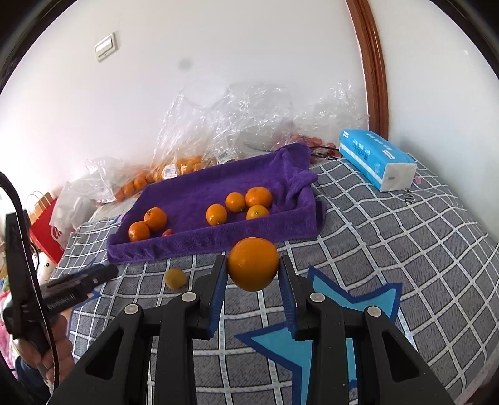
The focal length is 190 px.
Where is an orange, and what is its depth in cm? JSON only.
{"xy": [253, 263], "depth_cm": 10.2}
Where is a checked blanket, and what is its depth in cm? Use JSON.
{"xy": [390, 249], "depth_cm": 18.6}
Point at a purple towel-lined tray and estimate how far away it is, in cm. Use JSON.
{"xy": [200, 241], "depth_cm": 24.7}
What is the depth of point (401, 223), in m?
0.207
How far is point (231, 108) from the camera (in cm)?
37.8
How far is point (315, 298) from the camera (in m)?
0.075
